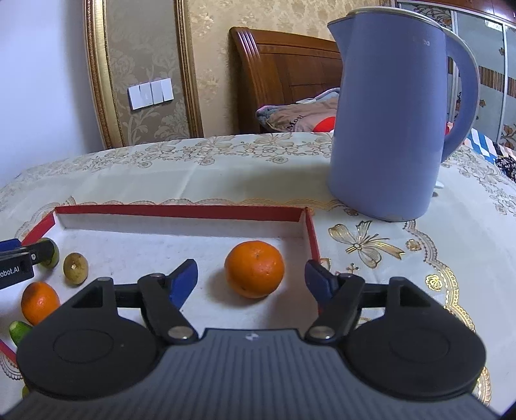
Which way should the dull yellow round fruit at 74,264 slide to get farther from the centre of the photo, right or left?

left

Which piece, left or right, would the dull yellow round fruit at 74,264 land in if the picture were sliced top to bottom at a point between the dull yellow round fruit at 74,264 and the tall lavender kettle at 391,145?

left

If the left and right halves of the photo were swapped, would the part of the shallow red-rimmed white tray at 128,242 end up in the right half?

yes

